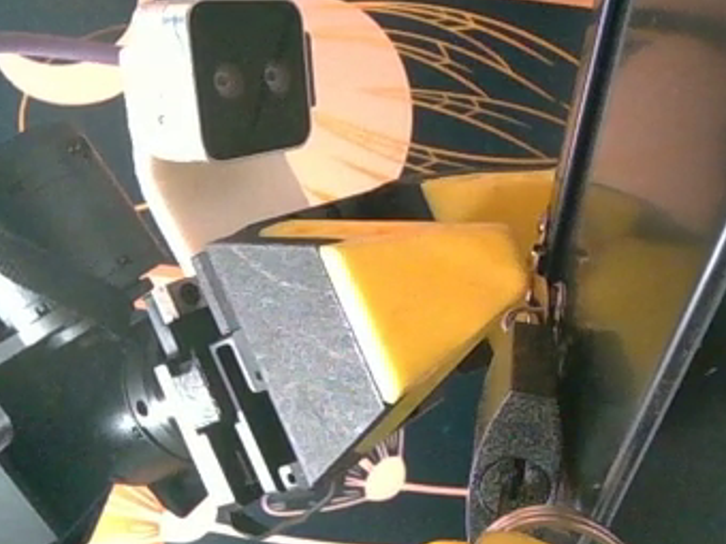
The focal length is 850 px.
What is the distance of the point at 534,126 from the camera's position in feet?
2.540

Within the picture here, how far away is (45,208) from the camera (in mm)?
277

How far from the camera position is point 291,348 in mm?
186

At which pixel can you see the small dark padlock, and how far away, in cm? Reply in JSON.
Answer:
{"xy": [522, 440], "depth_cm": 13.4}

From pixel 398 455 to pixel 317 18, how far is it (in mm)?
418

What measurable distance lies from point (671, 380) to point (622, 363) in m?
0.019

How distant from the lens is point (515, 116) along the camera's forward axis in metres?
0.778

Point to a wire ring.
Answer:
(562, 532)

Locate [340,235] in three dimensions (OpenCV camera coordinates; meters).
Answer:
(-0.004, -0.008, 0.183)

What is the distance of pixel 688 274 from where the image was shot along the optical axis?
88mm

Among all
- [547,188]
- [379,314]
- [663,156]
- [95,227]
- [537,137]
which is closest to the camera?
[663,156]

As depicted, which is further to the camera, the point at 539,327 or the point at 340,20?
the point at 340,20

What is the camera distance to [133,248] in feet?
0.951

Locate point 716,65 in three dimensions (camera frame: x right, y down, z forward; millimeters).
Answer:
(38, -22, 87)

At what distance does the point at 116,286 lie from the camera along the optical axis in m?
0.283

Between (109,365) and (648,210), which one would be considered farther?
(109,365)

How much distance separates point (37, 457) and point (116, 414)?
0.034 metres

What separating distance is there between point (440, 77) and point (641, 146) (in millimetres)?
698

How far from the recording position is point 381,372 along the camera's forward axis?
172mm
